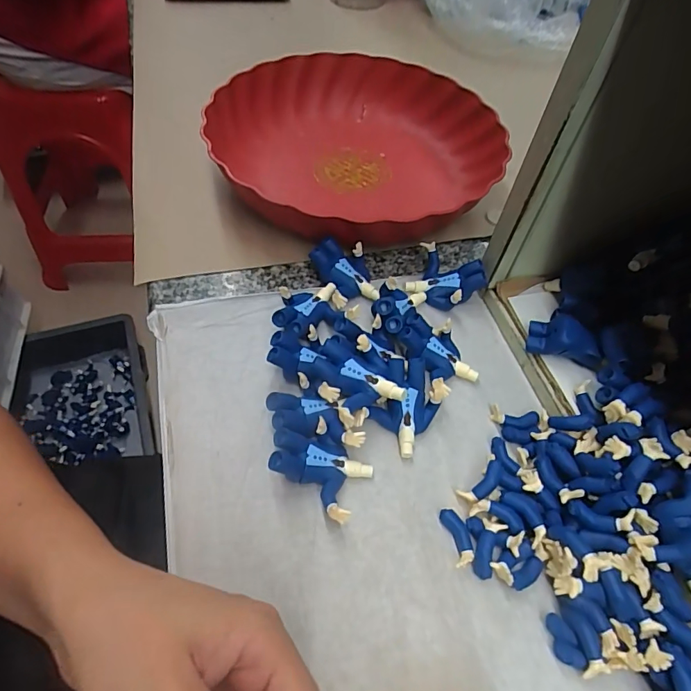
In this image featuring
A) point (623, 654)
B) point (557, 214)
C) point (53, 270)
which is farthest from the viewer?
point (53, 270)

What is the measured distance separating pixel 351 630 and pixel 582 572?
111mm

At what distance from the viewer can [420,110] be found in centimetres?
44.8

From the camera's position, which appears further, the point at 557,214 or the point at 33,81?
the point at 33,81

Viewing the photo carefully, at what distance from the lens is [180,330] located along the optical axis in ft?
1.011

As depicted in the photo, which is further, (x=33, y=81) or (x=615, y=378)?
(x=33, y=81)

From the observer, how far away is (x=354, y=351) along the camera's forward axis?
0.277m

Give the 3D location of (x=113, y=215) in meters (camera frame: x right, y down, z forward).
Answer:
(-0.728, -0.408, 1.454)

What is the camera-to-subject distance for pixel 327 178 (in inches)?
16.51

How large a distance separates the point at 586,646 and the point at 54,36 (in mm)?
1119

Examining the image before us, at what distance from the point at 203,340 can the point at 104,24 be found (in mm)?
827

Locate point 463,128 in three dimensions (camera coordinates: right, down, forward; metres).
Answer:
(0.109, -0.201, 0.428)

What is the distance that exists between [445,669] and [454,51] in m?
0.676

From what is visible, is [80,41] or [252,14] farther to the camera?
[80,41]

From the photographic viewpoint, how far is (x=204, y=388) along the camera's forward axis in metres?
0.287

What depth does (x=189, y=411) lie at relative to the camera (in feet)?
0.910

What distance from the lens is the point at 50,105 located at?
94.5 centimetres

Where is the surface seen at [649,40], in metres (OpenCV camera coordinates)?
(0.143, -0.143, 0.218)

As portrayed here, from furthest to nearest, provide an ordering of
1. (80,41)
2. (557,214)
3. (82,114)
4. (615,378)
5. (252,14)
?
1. (82,114)
2. (80,41)
3. (252,14)
4. (557,214)
5. (615,378)

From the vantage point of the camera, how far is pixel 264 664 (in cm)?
16.0

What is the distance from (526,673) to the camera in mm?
214

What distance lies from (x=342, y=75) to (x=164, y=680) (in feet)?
1.582

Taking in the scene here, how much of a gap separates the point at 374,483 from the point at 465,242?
21.4 centimetres
